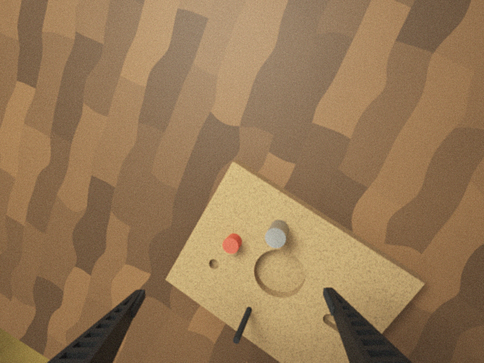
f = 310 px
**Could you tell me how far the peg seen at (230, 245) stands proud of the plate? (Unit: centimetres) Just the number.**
1.1

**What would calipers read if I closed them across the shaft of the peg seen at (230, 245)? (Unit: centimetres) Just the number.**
1.3

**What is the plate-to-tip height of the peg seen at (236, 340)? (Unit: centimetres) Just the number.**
4.0

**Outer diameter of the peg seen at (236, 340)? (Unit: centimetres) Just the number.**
0.5

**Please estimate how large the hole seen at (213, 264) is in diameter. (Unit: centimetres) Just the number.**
0.9

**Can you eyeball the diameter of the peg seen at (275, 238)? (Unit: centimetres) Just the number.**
1.5

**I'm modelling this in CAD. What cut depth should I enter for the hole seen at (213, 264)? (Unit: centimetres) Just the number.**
0.6

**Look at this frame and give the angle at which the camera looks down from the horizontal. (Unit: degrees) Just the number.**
73

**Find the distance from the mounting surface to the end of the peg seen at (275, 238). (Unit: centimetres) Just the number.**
2.1

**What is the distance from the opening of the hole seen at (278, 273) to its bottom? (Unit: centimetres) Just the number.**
0.9

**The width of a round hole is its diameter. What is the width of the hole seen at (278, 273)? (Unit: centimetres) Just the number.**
4.0

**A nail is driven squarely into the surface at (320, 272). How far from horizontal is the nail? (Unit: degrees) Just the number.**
90

